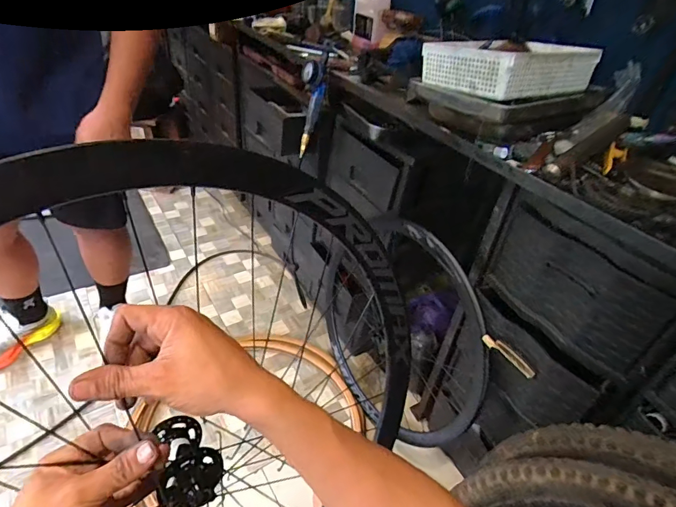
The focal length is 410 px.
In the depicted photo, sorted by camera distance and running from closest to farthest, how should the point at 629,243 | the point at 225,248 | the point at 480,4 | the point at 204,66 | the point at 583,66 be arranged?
the point at 629,243, the point at 583,66, the point at 480,4, the point at 225,248, the point at 204,66

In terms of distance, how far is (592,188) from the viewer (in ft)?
2.385

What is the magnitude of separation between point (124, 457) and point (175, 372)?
0.283ft

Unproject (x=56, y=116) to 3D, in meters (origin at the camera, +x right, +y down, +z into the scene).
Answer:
(-0.564, -0.275, 0.819)

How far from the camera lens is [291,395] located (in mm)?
336

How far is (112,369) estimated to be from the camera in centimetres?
30.7

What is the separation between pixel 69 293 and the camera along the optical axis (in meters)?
1.476

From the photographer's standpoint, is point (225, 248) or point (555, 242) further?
point (225, 248)

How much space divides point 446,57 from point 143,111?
65.61 inches

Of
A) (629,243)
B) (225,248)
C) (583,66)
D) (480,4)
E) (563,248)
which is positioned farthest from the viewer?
(225,248)

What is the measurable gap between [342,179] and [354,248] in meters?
0.854

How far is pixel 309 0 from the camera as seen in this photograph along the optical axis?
5.576 feet

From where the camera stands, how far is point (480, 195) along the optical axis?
881 mm

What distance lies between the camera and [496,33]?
1.119m

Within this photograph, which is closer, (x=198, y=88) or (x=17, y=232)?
(x=17, y=232)

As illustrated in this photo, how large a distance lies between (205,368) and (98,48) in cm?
79.3

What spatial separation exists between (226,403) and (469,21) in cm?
125.6

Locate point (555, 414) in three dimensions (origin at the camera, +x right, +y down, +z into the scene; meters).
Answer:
(0.427, 0.316, 0.803)

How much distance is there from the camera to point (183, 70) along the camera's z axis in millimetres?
2347

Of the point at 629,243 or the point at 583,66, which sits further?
the point at 583,66

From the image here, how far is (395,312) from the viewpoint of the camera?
545 millimetres

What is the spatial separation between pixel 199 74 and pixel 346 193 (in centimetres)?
151.8

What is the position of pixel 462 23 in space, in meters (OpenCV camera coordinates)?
(0.365, -0.671, 1.196)
